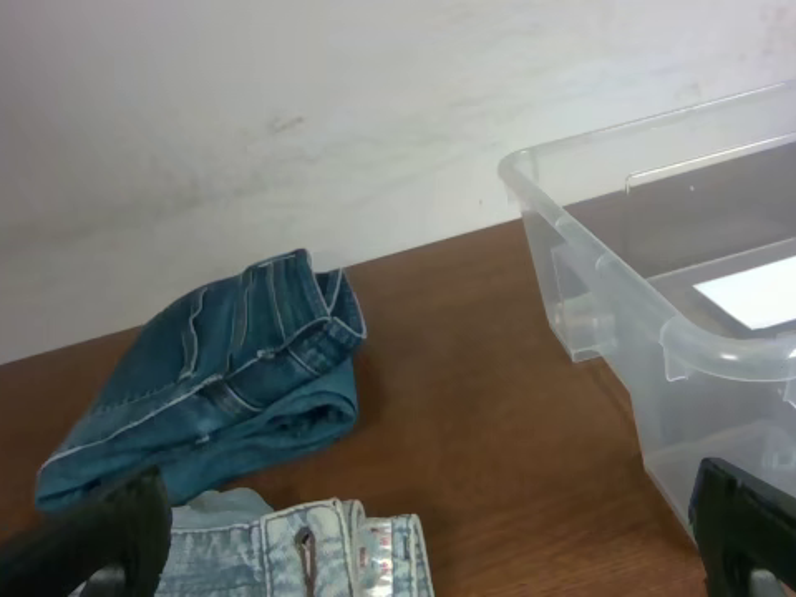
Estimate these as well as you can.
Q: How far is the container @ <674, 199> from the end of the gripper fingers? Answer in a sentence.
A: Distance from the claw tips to the container @ <674, 199> is estimated at 38.7 centimetres.
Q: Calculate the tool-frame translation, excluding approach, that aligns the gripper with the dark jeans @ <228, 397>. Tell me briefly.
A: You'd move 13.7 centimetres left and 14.2 centimetres down.
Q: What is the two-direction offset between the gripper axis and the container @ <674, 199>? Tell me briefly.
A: The gripper should go 18.5 centimetres right and 4.1 centimetres down.
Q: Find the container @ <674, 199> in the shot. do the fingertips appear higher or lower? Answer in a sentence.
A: In the shot, the fingertips appear lower than the container @ <674, 199>.
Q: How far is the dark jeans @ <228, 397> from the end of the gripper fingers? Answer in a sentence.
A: Distance from the claw tips to the dark jeans @ <228, 397> is estimated at 29.5 centimetres.
